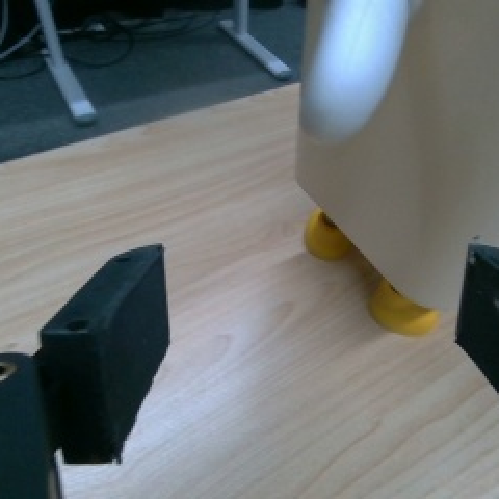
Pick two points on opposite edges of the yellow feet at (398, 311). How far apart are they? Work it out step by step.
True size ≈ 4.3 cm
Endpoints: (372, 295), (429, 331)
Size in pixels = √((429 − 372)² + (331 − 295)²) = 67 px
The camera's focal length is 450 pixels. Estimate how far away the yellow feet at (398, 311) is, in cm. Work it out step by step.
Distance = focal length × true size / size in pixels = 450 × 4.3 / 67 = 28.9 cm
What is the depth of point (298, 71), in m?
1.782
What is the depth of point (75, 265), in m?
0.316
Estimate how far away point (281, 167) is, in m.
0.403
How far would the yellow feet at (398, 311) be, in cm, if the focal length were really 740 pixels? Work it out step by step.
Distance = focal length × true size / size in pixels = 740 × 4.3 / 67 = 47.5 cm
